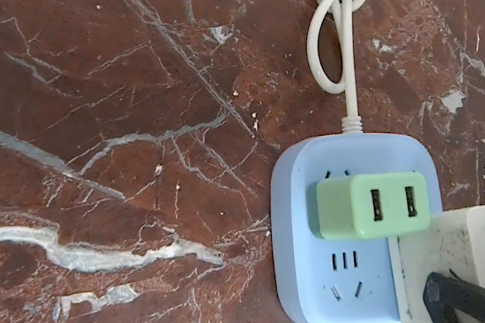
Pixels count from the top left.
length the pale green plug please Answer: Approx. 5.1 cm
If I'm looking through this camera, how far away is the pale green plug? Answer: Approx. 20.6 cm
